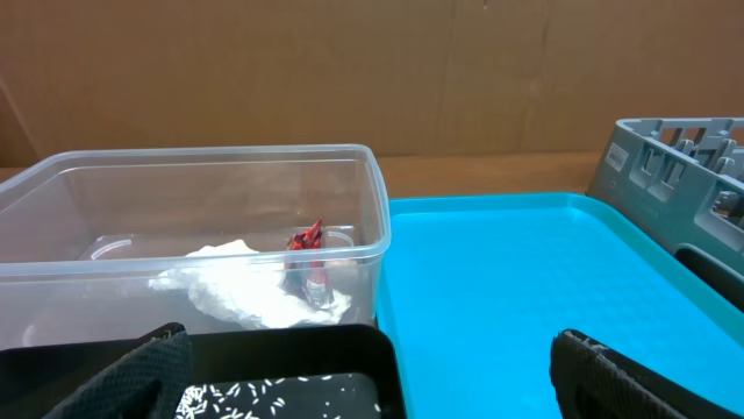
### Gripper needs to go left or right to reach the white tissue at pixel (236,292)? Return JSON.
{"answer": "left"}

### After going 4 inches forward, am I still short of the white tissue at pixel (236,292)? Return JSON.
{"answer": true}

